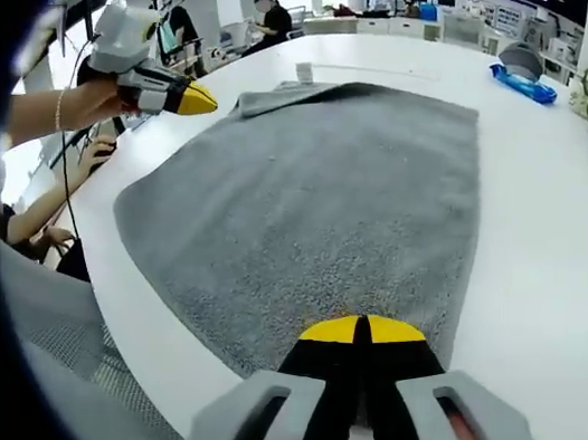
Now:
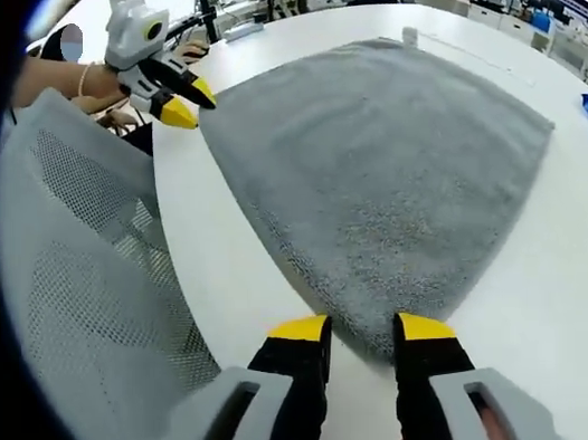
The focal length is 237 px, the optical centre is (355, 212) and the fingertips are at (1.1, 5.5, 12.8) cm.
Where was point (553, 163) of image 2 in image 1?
[490, 150]
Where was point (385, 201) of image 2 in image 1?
[328, 276]
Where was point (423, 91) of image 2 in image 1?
[330, 128]
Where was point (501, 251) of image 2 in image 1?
[472, 272]
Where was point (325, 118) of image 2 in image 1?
[236, 198]
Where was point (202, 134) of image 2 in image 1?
[126, 248]
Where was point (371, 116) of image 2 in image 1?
[284, 177]
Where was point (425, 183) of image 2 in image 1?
[364, 238]
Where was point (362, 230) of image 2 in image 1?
[316, 319]
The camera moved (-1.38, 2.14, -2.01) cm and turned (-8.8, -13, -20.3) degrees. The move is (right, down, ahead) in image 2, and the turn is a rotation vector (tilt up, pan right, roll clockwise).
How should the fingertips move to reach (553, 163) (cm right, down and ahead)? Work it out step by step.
Match in image 1: (490, 150)
Lens distortion: too large to triangulate
Depth ≈ 19.5 cm
Right of the camera ≈ 22.7 cm
Down from the camera ≈ -5.6 cm
From the fingertips = (right, down, depth) − fingertips = (22.7, -5.6, 19.5) − (1.1, 5.5, 12.8) = (21.6, -11.1, 6.7) cm
Between the fingers? no
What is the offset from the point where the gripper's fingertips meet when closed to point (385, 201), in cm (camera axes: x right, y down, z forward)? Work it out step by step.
Match in image 1: (328, 276)
Lens distortion: small
Without the rotation = (328, 276) rotated by (8.8, 13, 20.3) degrees = (367, 235)
Parallax in y = 235 − 201 = 34 px
Pixels from centre = 235 − 212 = 23 px
Depth = (focal length × move down − pixels from centre × move ahead) / parallax = (237 × 2.14 − 23 × (-2.01)) / 34 = (507.18 − (-46.23)) / 34 = 553.41 / 34 = 16.3 cm
Right of the camera = (x − centre x) × depth / focal length = (385 − 355) × 16.3 / 237 = 2.1 cm
Down from the camera = (y − centre y) × depth / focal length = (201 − 212) × 16.3 / 237 = -0.8 cm
From the fingertips = (right, down, depth) − fingertips = (2.1, -0.8, 16.3) − (1.1, 5.5, 12.8) = (1.0, -6.3, 3.5) cm
Between the fingers? no
